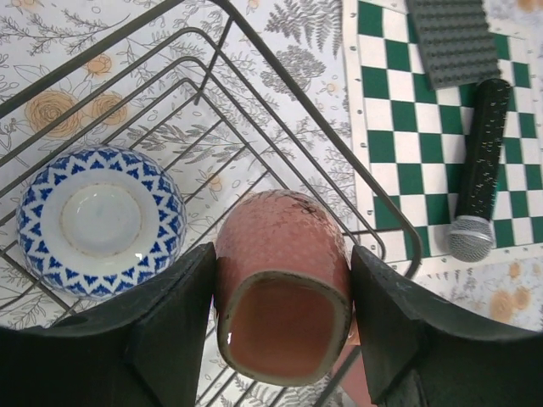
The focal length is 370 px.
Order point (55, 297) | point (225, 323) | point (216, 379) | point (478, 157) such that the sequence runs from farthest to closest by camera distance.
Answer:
point (478, 157), point (216, 379), point (55, 297), point (225, 323)

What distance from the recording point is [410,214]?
411 mm

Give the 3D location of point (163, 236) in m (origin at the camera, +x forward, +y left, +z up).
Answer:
(0.256, 0.074, -0.023)

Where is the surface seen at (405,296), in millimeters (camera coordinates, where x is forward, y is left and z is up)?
(88, -33, -23)

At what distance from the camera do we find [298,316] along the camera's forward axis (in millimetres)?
131

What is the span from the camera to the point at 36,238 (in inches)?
9.13

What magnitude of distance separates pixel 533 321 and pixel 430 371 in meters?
0.54

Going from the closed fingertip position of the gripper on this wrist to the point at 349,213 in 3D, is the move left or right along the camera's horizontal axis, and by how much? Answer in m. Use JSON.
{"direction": "right", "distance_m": 0.079}

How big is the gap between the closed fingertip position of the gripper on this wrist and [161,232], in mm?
132

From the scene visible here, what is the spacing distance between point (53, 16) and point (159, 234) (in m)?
0.21

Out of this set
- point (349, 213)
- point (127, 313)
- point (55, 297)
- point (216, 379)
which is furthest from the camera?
point (349, 213)

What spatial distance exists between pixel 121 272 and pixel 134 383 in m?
0.19

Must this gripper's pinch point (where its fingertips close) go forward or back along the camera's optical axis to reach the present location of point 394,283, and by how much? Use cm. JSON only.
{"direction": "back", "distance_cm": 5.2}

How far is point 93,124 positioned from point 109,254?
0.11 metres

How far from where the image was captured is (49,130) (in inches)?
11.74

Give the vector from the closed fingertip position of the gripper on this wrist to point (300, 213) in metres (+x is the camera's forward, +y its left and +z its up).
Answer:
(0.009, -0.008, 0.016)

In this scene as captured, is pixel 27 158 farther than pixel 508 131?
No

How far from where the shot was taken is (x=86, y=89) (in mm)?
309

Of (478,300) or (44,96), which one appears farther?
(478,300)

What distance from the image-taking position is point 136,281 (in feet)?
0.83

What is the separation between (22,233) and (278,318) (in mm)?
192

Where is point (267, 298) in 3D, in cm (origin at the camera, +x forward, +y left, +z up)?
(12.9, 0.1, -3.3)

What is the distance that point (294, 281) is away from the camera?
12.5cm

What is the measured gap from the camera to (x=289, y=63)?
1.237 feet

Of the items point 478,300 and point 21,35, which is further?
point 478,300

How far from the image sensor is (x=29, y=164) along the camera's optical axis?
0.953ft

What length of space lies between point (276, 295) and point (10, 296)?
0.25 m
